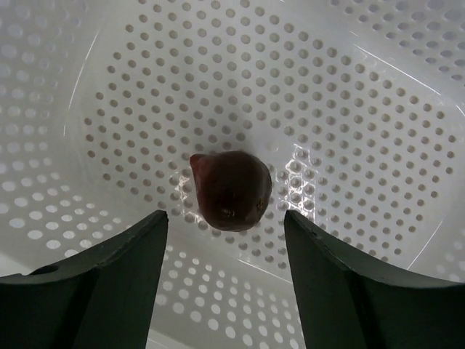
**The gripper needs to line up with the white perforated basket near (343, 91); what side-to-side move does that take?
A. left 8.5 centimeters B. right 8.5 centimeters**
B.

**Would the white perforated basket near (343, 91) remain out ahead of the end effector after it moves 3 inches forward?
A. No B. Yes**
B.

